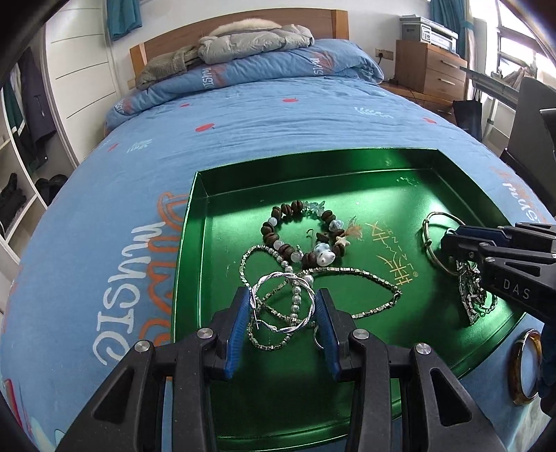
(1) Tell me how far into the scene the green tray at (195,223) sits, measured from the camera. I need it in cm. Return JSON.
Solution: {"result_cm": 16.3}
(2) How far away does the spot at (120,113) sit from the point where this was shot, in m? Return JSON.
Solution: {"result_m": 0.745}
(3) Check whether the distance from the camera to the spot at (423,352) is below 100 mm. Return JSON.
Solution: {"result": true}
